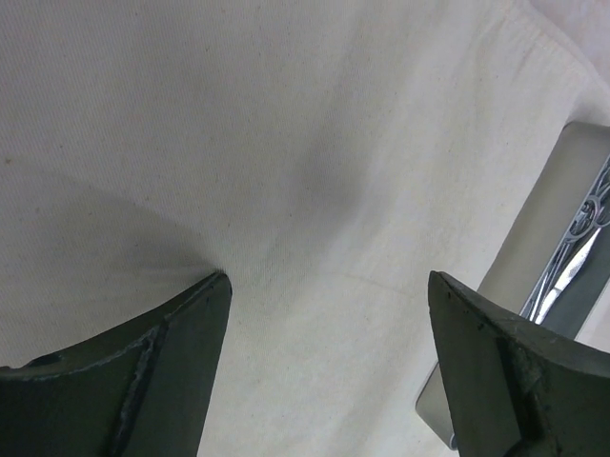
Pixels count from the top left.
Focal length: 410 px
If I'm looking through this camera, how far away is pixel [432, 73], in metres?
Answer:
approx. 0.161 metres
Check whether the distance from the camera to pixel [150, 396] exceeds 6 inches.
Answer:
no
